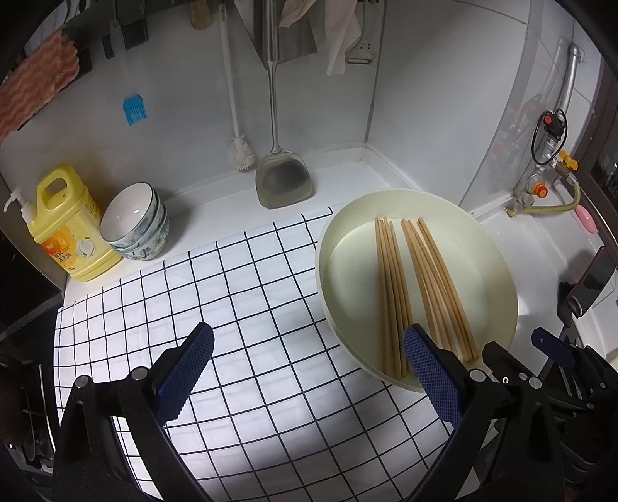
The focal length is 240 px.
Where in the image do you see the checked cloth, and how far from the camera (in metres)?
(232,309), 0.302 metres

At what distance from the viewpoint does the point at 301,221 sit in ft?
1.205

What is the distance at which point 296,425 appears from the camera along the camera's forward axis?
222 millimetres

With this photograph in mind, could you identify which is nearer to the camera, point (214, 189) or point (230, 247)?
point (230, 247)

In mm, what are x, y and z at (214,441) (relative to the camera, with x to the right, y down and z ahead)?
(-112, 218, 202)

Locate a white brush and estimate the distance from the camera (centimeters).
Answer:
(240, 147), 35.8 centimeters

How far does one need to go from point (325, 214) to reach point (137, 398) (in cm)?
35.4

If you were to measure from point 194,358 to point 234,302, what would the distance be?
0.766 feet

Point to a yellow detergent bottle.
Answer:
[66,224]

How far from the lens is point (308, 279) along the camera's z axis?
33.1cm

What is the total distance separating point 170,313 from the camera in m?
0.293

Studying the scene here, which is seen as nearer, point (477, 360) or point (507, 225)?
point (477, 360)

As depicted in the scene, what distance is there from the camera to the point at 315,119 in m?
0.394

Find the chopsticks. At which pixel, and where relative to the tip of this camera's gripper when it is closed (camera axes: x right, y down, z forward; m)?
(421, 286), offset (0.155, 0.004, 0.168)

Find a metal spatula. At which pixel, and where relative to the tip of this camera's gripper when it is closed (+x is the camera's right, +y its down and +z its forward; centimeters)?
[282,182], offset (-4.2, -15.7, 23.7)

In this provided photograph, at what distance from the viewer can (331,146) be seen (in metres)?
0.460

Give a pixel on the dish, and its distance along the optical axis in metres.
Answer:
(498, 270), 0.273 metres

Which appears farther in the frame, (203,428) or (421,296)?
(421,296)

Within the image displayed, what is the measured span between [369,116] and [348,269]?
1.137ft

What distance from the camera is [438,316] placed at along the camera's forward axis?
272mm

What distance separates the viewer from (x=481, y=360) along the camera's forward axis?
0.727ft

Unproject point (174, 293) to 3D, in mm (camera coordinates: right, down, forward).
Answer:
(-199, 52, 308)

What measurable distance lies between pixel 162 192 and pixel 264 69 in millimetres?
279
